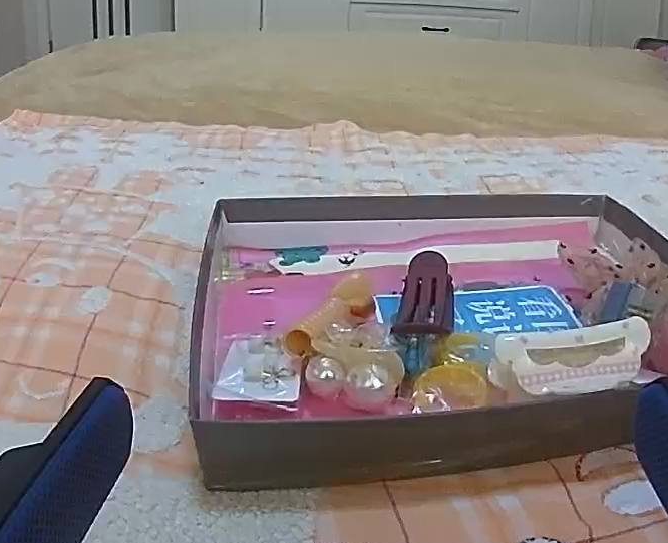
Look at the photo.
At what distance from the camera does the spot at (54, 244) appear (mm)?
424
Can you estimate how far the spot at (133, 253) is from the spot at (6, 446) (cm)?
19.6
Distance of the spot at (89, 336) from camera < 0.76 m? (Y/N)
Y
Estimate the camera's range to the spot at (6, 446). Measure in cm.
24.8
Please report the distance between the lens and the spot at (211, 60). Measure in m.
1.182
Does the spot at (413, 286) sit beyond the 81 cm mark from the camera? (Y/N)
N
